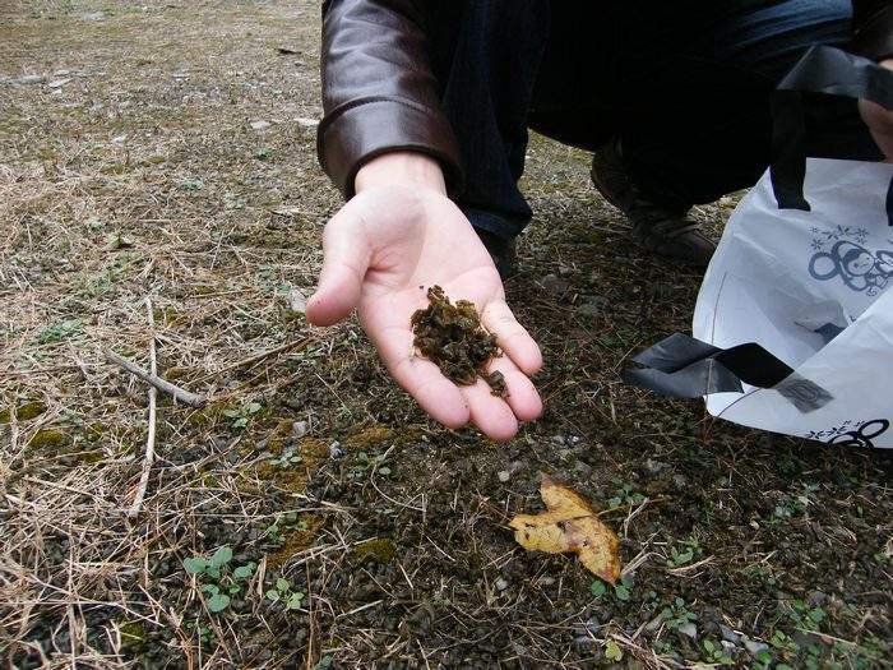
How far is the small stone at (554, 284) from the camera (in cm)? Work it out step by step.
Edges: (540, 284), (568, 284)
Real size ~ 2.7 cm
Size in pixels = 568 - 540 = 28 px
Focal length ~ 760 px
Depth = focal length * real size / size in pixels = 760 * 2.7 / 28 = 73.3 cm
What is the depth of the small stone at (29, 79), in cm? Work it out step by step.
Edges: (16, 81), (45, 78)
Real size ~ 5.1 cm
Size in pixels = sqrt((45 - 16)**2 + (81 - 78)**2) = 29 px
Depth = focal length * real size / size in pixels = 760 * 5.1 / 29 = 133.7 cm
